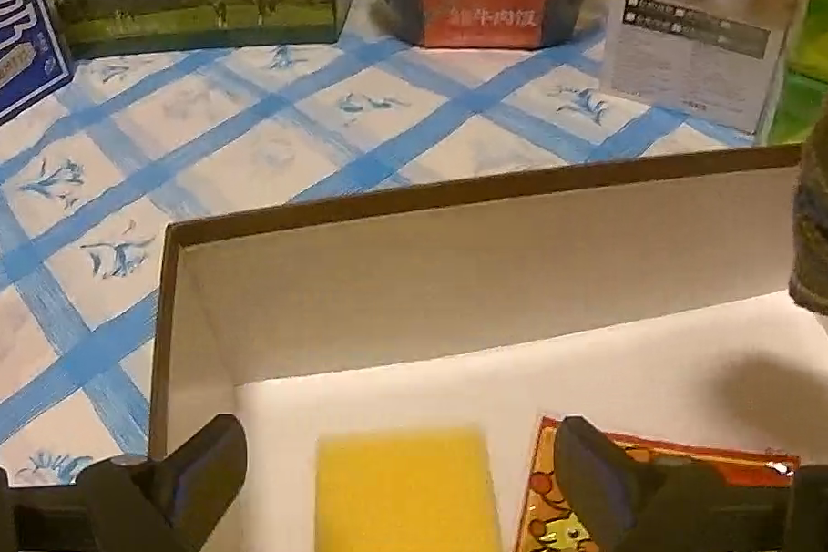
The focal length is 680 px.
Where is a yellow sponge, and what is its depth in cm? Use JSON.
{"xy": [408, 527], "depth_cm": 28.8}
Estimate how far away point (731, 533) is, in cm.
8.4
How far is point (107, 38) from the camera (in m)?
0.580
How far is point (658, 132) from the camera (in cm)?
47.2
